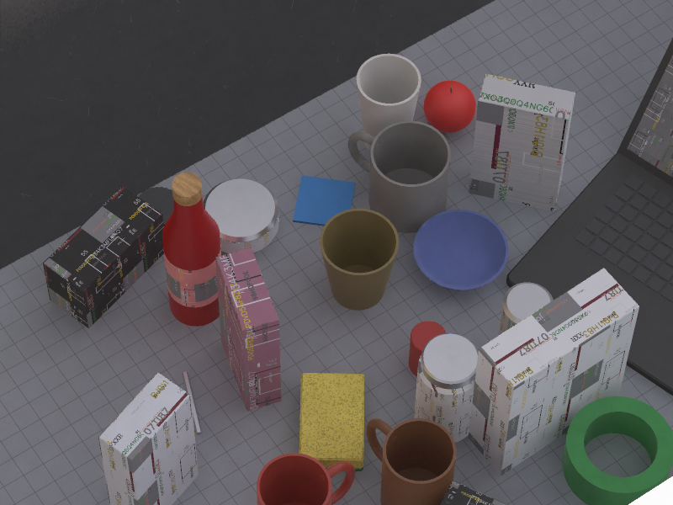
### What's the range from the camera to the mug at (405, 172)? (Unit: m)
2.6

### Depth of the tile at (322, 199) from the viewer? (Unit: m)
2.6

### Distance from camera: which is greater, the spot at (409, 481) or the spot at (617, 109)?
spot at (617, 109)

### Tell me the distance from the viewpoint to the cup at (387, 92). (Unit: m)
2.6

### Along the viewing direction, how far away is the spot at (382, 240)? (Unit: m)
2.5

### At what distance from the camera does the spot at (571, 255) appear? (Unit: m)
2.5

### What's the z-distance of the spot at (191, 232) from the camera? (Unit: m)
2.4

### How far is the spot at (501, 93) from where the picture was taken? (Unit: m)
2.4

